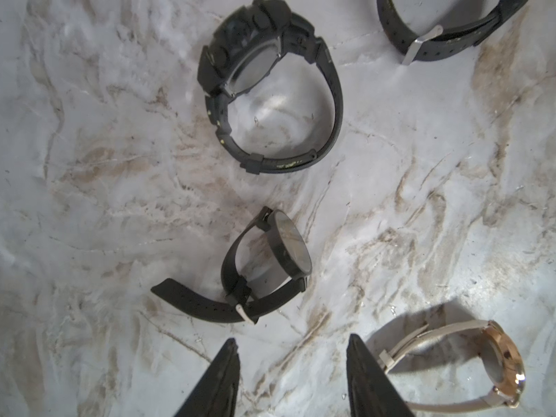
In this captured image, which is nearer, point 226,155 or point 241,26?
point 241,26

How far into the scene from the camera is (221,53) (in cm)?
11.1

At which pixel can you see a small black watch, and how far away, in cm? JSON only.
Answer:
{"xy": [269, 263], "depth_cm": 15.8}

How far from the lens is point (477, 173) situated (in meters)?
0.14

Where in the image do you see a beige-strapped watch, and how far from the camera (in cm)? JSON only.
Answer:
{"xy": [463, 364], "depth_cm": 13.7}

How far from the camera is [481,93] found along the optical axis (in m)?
0.14

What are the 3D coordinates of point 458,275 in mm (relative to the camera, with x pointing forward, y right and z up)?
(138, 112, -39)

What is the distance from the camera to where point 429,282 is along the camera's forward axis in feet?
0.46

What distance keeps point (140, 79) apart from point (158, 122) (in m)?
0.03

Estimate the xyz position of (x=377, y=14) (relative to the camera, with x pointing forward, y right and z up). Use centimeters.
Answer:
(14.7, 6.2, 11.3)

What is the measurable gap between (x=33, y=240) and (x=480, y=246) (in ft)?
1.04

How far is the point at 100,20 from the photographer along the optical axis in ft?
0.59

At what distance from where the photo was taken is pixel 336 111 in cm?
13.6

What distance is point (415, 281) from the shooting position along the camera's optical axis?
142 mm

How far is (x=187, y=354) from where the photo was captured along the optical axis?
0.17m

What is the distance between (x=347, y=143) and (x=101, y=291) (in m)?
0.20

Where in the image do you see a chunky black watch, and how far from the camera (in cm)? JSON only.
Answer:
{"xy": [269, 94], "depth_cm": 15.8}

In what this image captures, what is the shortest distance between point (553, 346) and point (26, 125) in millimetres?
386

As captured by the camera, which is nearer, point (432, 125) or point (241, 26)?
point (241, 26)
